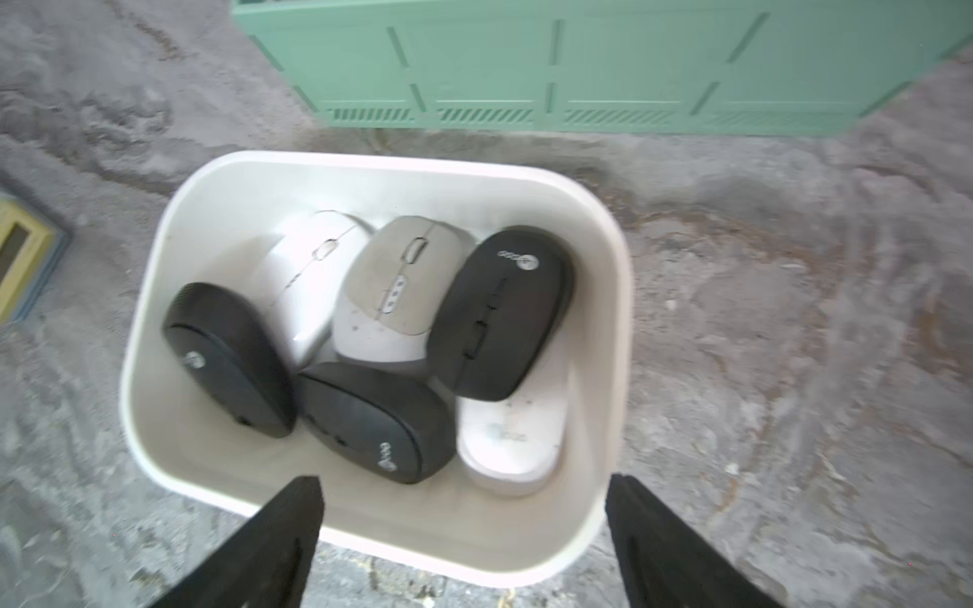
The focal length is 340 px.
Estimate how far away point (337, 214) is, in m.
0.223
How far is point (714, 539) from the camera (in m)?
0.180
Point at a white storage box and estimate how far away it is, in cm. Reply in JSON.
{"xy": [180, 444], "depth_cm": 18.3}
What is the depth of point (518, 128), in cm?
22.8
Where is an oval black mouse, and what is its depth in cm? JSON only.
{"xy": [214, 330], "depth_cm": 18.2}
